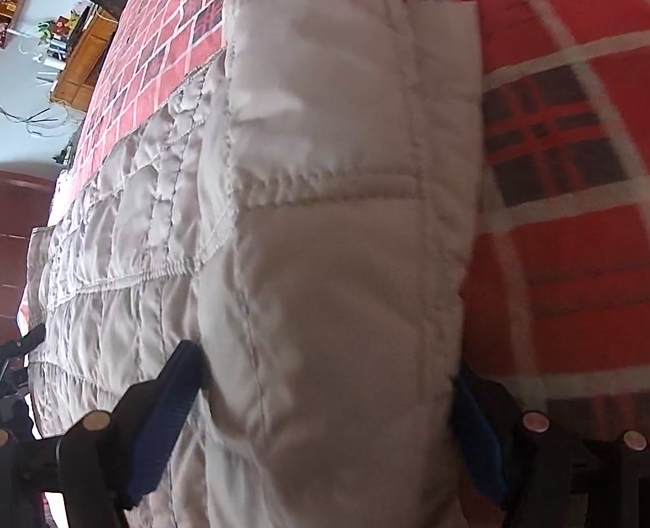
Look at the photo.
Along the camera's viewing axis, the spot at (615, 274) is 8.4 centimeters out.
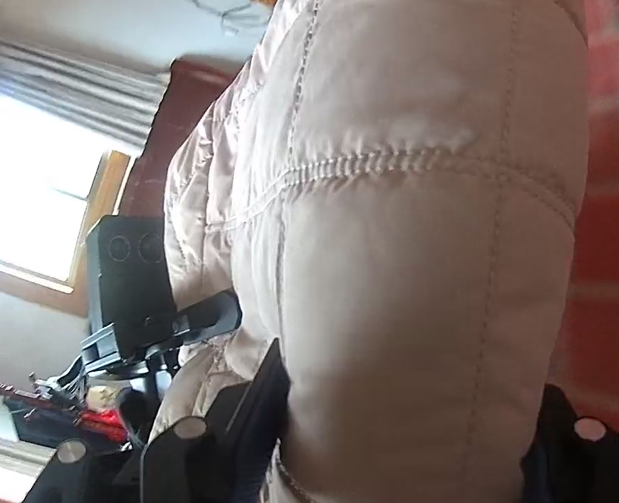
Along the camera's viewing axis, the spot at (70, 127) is 234.6 centimeters out.
